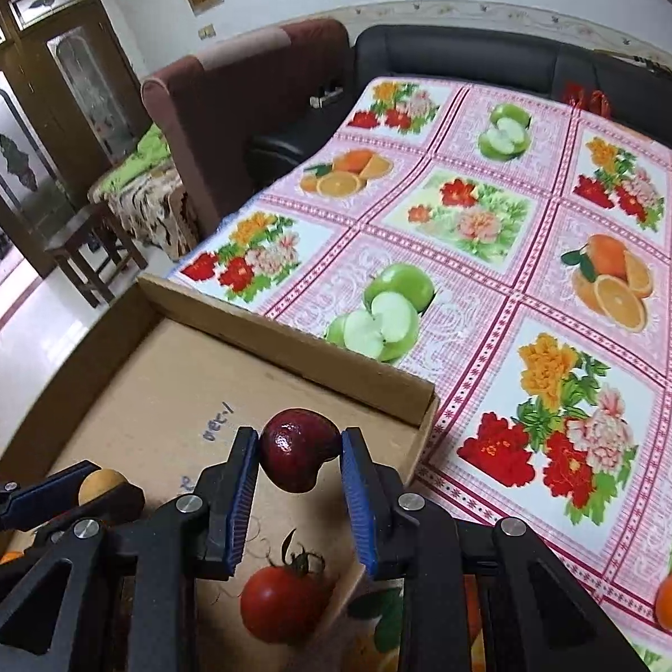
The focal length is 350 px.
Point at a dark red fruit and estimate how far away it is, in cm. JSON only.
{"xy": [299, 449], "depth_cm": 11.1}
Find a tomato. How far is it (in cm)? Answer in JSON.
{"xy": [281, 603], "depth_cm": 10.0}
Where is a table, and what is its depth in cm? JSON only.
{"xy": [513, 275], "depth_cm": 18.7}
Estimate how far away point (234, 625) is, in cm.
11.7
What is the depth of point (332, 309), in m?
0.212
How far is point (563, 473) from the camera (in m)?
0.120
